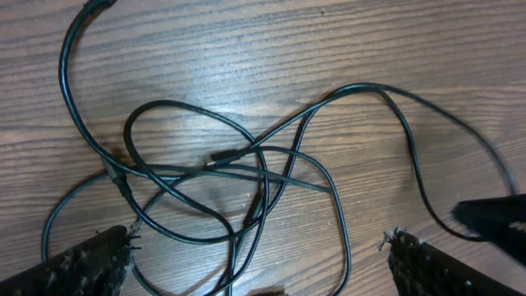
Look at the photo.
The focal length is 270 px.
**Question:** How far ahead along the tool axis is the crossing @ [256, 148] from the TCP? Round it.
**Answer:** 15 centimeters

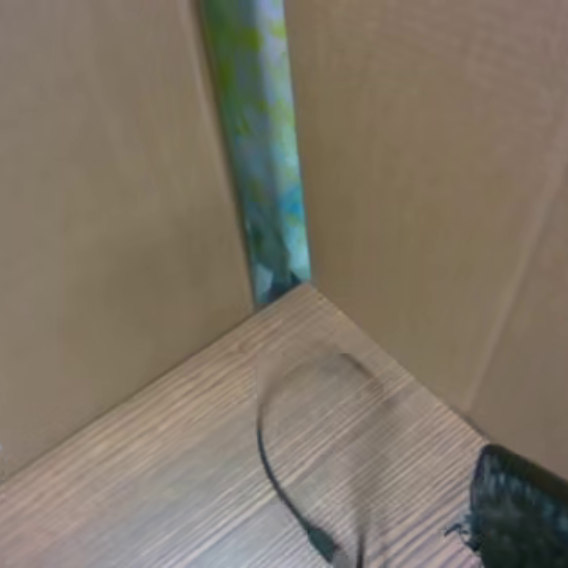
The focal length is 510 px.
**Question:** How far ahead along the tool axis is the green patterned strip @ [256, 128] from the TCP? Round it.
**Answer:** 36 centimeters

